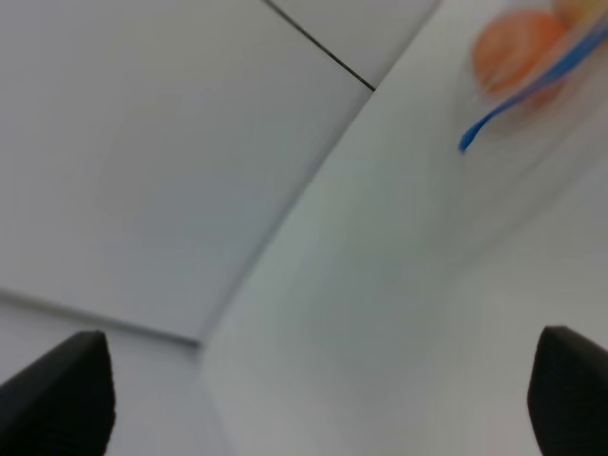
[INFO] camera depth of point x=489, y=194: 20.6 in
[INFO] estimated depth of point x=59, y=373: 4.0 in
[INFO] lens-to-point x=410, y=249 distance: 21.8 in
[INFO] depth reading for point x=283, y=94: 26.3 in
[INFO] depth of point x=451, y=433: 18.0 in
